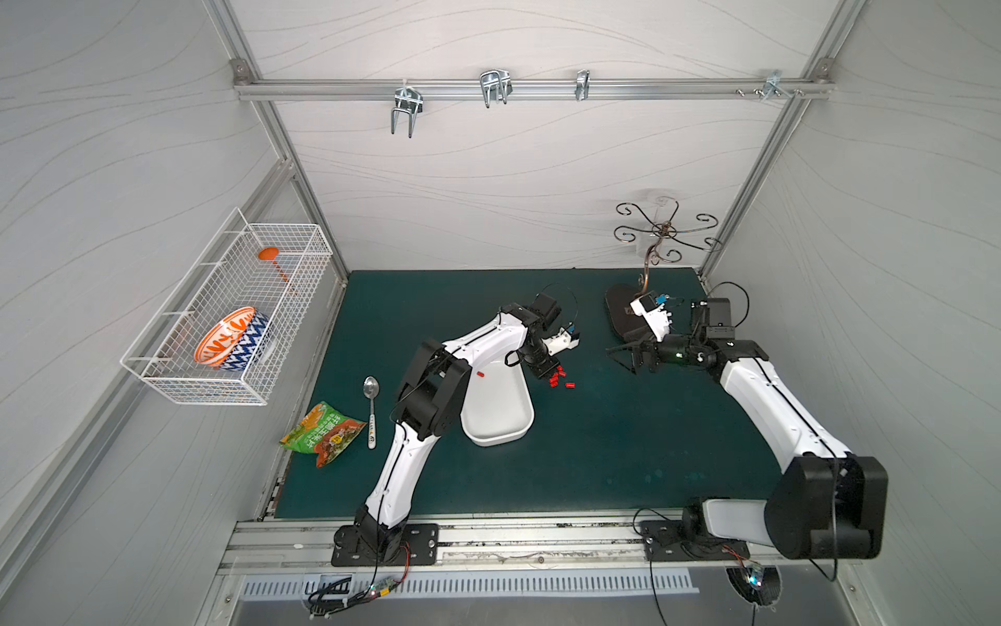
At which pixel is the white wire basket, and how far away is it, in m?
(226, 335), 0.660 m
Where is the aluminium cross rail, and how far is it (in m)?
(245, 88), 0.779 m
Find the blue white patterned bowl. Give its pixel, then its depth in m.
(249, 349), 0.596 m
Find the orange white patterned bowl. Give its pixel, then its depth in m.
(232, 345), 0.584 m
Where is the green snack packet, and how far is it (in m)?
(325, 432), 0.858 m
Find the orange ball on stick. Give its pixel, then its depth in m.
(268, 254), 0.800 m
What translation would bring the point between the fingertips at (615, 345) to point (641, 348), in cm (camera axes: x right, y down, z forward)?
2.0, -0.4, -9.8
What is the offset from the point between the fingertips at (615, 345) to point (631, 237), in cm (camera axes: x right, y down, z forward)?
4.2, -23.6, 2.6
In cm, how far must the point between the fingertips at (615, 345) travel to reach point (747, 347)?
26.2
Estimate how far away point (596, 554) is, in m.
0.742
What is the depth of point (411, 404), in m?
0.585
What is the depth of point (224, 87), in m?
0.769
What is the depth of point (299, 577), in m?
0.722
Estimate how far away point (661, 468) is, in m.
0.847
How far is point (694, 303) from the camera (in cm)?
69.6
